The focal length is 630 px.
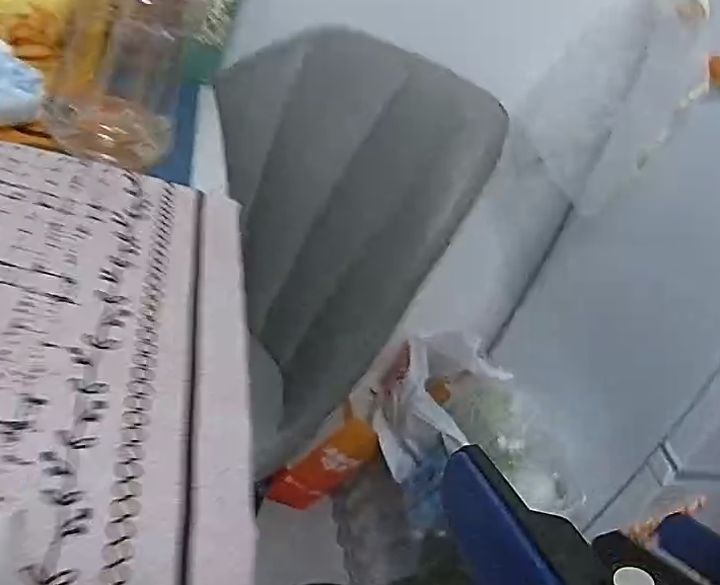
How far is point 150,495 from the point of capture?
0.263m

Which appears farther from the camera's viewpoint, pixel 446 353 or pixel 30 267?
pixel 446 353

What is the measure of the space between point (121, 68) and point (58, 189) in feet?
0.415

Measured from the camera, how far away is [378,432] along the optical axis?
1142 millimetres

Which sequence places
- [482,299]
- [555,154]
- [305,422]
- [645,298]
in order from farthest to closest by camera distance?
[482,299]
[555,154]
[645,298]
[305,422]

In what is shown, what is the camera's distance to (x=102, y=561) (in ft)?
0.731

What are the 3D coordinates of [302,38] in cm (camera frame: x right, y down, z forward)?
(-7.3, -38.6, 89.6)

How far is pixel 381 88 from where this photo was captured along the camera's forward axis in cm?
84.8

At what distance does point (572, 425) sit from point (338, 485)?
508mm

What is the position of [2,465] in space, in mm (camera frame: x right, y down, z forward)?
(-152, 79, 233)

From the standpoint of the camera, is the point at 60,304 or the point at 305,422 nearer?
the point at 60,304

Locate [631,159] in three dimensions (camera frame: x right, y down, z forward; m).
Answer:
(0.466, -0.211, 0.961)

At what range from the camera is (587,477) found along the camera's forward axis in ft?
3.324

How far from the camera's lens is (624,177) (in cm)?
97.1

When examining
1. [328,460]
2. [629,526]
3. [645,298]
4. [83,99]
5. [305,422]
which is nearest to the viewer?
[83,99]

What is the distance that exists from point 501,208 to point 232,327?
88.5 cm

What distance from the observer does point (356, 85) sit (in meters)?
0.861

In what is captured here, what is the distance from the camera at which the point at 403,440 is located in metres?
1.126

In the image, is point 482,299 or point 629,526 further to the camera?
point 482,299

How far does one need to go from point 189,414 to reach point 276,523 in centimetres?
95.7

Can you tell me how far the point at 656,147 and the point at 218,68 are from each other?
714mm

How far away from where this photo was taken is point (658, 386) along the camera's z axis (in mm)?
926

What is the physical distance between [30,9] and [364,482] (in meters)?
1.018
